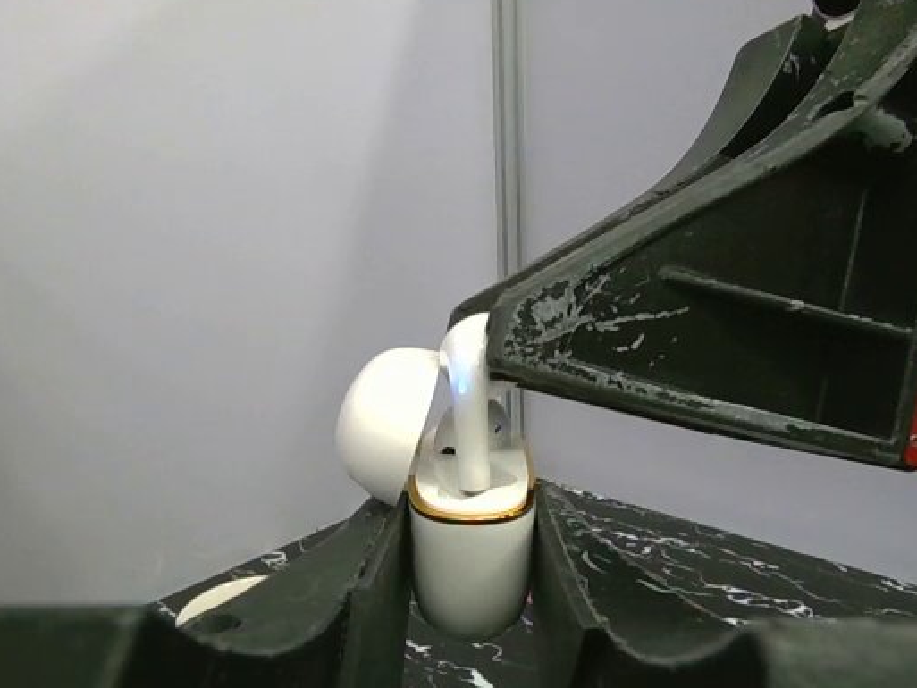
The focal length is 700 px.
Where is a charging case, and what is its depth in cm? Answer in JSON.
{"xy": [469, 538], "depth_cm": 11.2}
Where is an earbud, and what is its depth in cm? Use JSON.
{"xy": [465, 342], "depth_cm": 11.7}
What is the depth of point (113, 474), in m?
0.67
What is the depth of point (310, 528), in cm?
86.1
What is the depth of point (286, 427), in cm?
80.8
